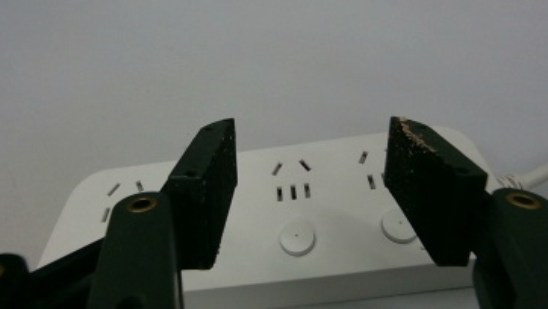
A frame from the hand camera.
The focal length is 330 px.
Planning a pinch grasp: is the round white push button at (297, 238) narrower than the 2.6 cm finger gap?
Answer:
Yes.
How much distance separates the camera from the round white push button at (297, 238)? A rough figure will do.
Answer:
About 13 cm.
